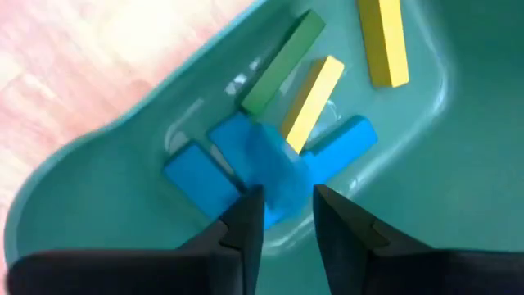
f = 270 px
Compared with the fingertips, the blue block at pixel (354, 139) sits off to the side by 6 cm to the right.
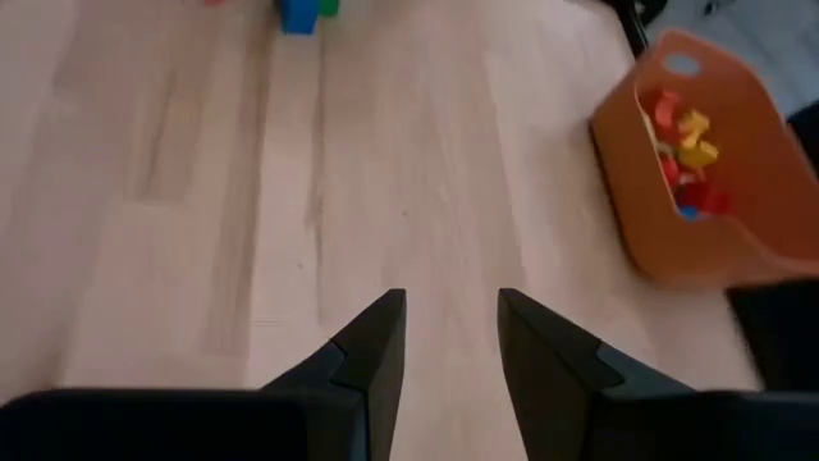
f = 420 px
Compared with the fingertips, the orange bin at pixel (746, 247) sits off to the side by 27 cm to the right.
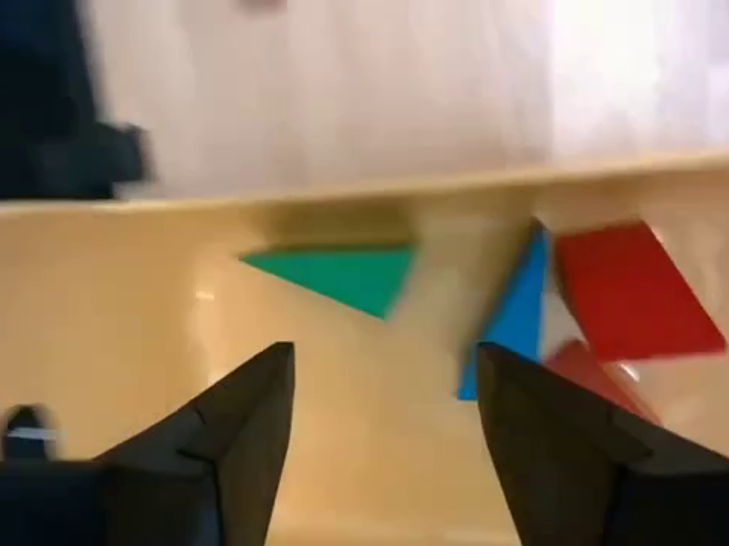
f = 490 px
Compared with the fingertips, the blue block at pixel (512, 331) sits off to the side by 5 cm to the right.
